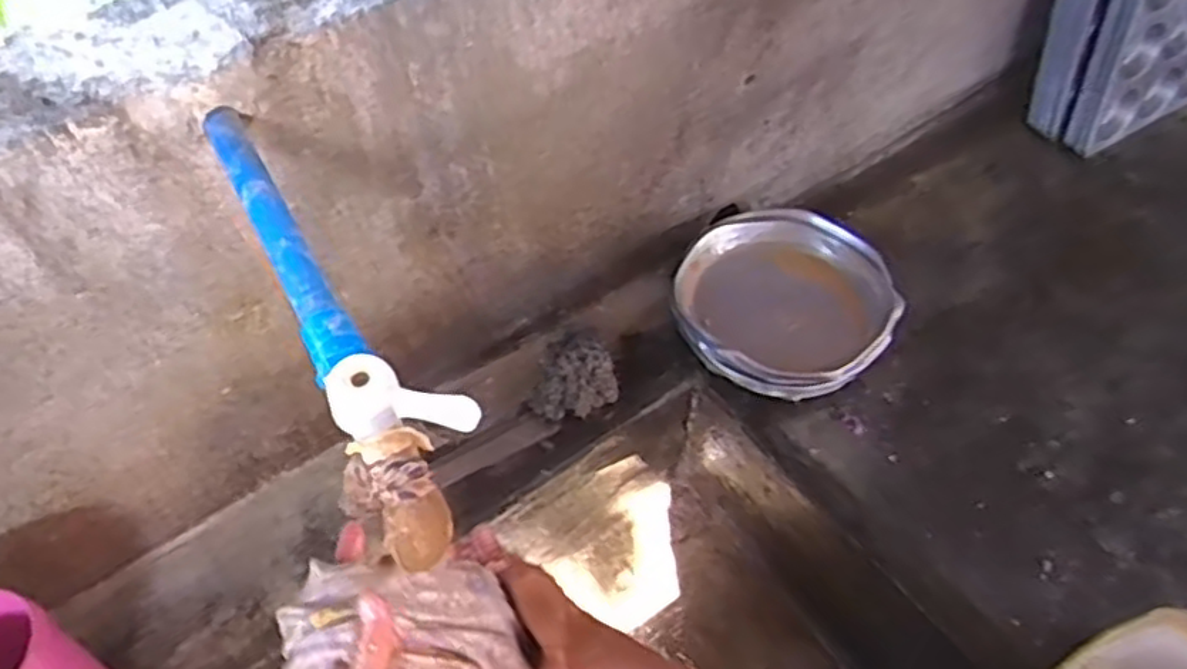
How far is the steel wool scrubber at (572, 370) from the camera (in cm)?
78.2
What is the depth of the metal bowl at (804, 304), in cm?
81.4
